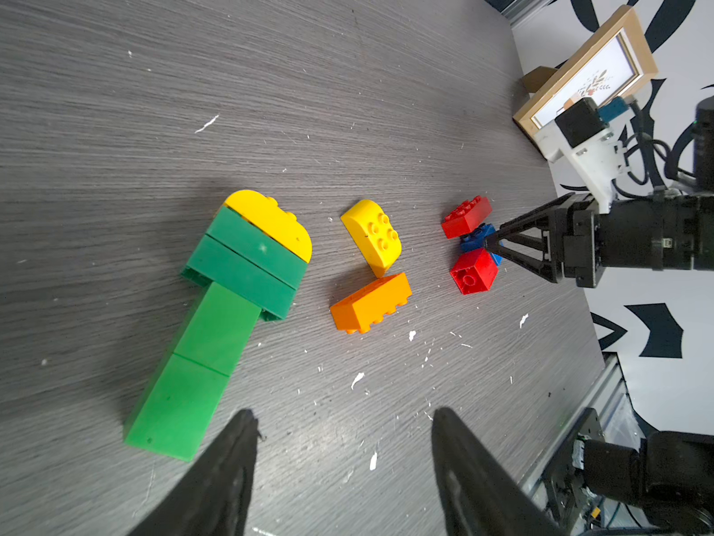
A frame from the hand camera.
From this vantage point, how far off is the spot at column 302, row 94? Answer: 26.0 cm or so.
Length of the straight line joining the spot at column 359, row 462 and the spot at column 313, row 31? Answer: ~36.0 cm
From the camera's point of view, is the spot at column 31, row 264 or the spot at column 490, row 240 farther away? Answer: It's the spot at column 490, row 240.
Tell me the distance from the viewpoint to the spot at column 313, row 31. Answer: Roughly 28.3 cm from the viewpoint.
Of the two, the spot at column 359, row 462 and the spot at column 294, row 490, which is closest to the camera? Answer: It's the spot at column 294, row 490.
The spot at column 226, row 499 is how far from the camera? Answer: Looks like 7.9 cm.
